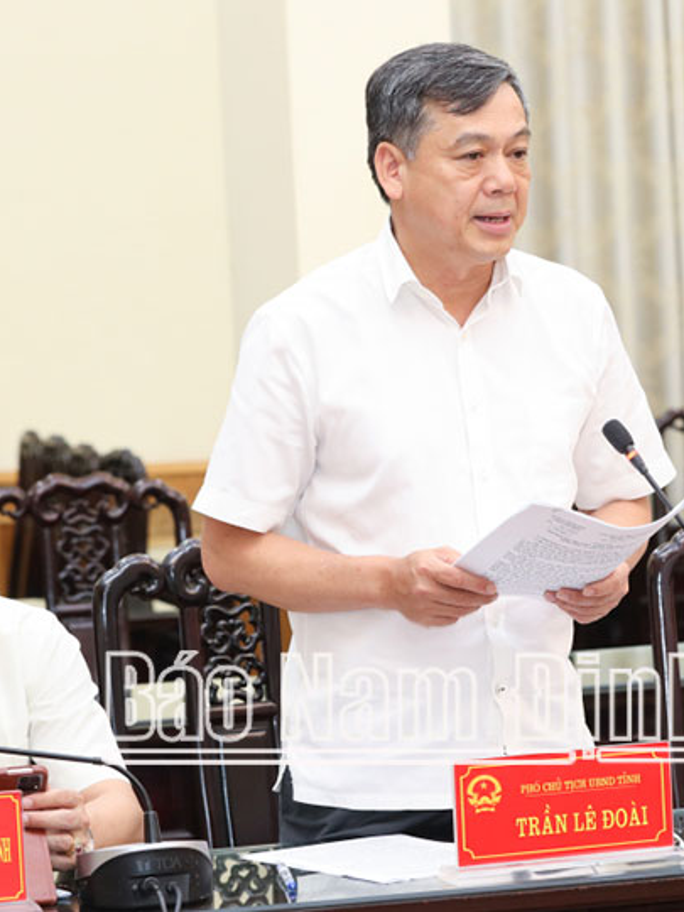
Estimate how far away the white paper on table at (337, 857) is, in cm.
355.5
